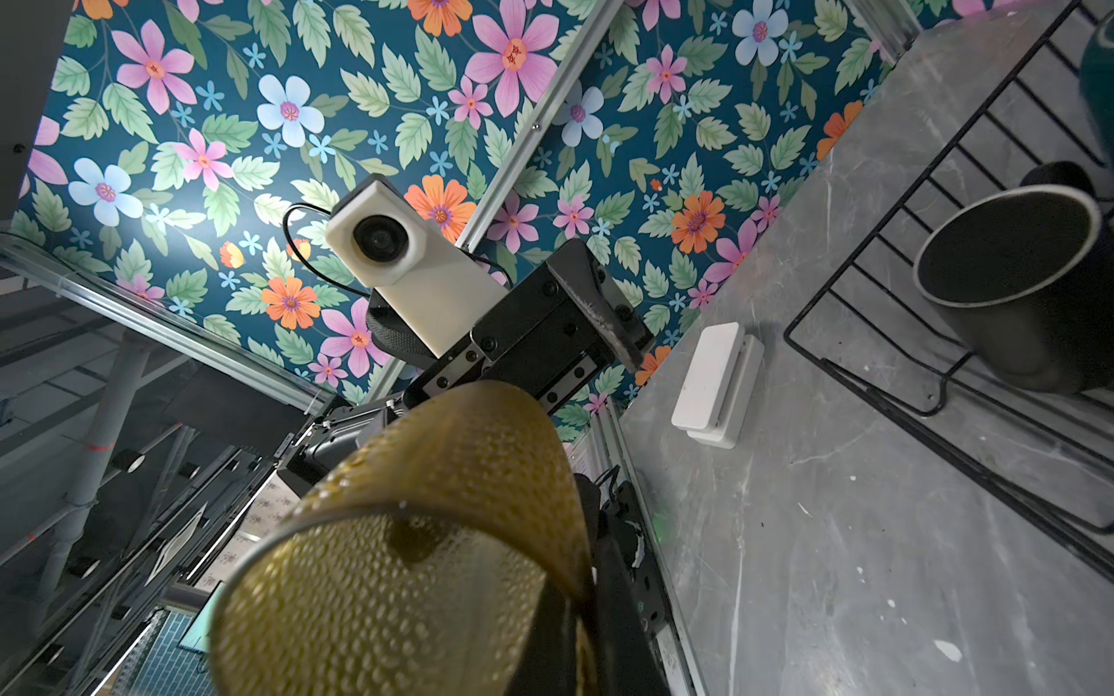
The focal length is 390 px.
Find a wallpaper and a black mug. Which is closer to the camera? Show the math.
Wallpaper: pixel (222, 109), depth ~ 56.6 cm
Black mug: pixel (1042, 223), depth ~ 21.9 cm
Comparison: 21.9 < 56.6
Closer: black mug
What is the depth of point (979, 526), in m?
0.267
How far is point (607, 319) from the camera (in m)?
0.150
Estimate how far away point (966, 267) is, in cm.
24.4
